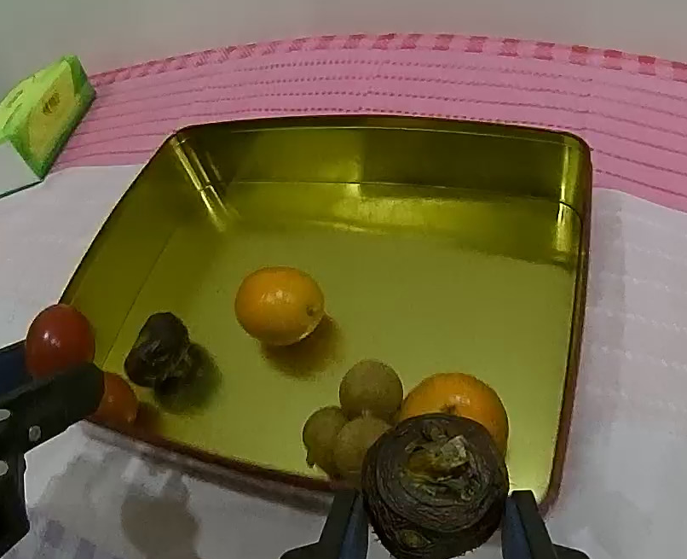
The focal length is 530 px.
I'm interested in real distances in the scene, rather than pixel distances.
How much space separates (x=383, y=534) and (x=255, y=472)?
7.0 cm

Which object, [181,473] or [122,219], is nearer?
[181,473]

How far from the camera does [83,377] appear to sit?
0.16 metres

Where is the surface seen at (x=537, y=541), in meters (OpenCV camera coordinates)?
(0.035, 0.048, 0.085)

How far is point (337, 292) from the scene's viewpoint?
0.26 m

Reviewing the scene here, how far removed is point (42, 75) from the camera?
447 mm

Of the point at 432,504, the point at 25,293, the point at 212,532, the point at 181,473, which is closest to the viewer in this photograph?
the point at 432,504

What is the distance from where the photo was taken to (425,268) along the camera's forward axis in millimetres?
254

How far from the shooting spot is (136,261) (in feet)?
0.95

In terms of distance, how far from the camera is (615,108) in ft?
0.97

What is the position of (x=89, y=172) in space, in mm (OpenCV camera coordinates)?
(-216, -97, 406)

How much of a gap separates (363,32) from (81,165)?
0.26 meters

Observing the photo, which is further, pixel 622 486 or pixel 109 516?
pixel 109 516

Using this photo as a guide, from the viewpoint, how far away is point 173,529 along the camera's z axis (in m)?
0.20

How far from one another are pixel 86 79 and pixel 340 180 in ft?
1.21

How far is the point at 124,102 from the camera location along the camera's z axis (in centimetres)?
47.2

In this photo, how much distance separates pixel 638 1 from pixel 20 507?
42.5 cm

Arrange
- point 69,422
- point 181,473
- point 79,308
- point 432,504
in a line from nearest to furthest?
point 432,504, point 69,422, point 181,473, point 79,308

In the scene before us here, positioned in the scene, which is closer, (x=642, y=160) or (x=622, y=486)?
(x=622, y=486)

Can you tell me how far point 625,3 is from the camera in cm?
30.2

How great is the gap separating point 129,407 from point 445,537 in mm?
179

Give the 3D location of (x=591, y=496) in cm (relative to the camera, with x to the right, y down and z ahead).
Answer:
(9.2, 8.0, 16.9)

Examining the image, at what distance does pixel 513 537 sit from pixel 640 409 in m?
0.13
